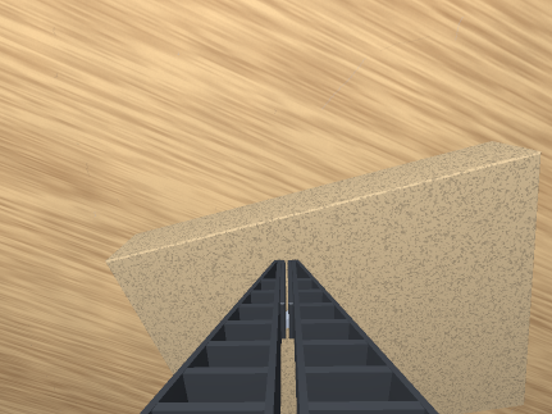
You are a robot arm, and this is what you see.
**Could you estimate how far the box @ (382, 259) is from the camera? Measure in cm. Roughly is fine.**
14 cm

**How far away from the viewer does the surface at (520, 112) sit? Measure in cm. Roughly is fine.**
15 cm

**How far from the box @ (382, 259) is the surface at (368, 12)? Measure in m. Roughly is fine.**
0.12 m

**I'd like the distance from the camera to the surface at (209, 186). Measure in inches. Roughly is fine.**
7 in

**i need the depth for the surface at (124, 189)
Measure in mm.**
174 mm

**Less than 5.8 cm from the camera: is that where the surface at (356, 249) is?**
no

